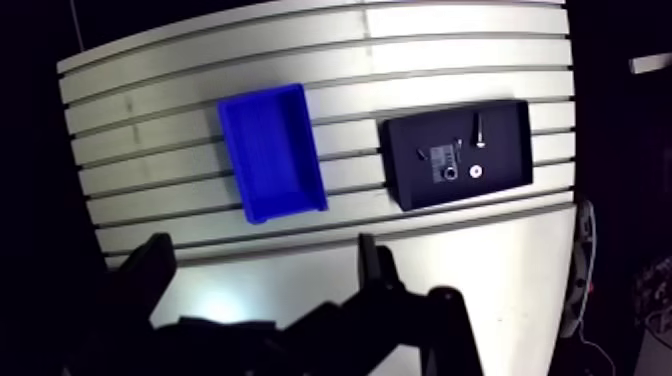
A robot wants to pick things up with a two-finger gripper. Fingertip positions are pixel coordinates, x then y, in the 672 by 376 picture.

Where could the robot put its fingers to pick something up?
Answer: [[228, 164], [253, 158]]

